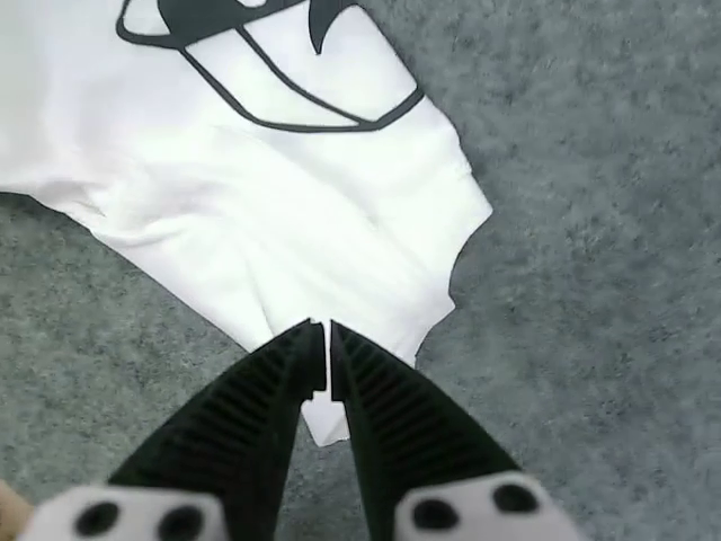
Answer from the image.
**Question:** Any idea how far the surface at [599, 444] is from the surface at [492, 228]? In metres, please.
**Answer:** about 0.132 meters

**Question:** Where along the depth axis is the surface at [112, 143], counting from the camera? In metres, please.
**Answer:** about 0.195 meters

**Question:** What distance separates the surface at [112, 143] from the surface at [454, 126]? In metres, please.
**Answer:** about 0.132 meters

**Question:** How distant is the surface at [582, 65] from the surface at [376, 303]? In metres, please.
**Answer:** about 0.123 meters

**Question:** Check whether the surface at [454, 126] lies at a greater depth than the surface at [599, 444]. Return a boolean.
**Answer:** false

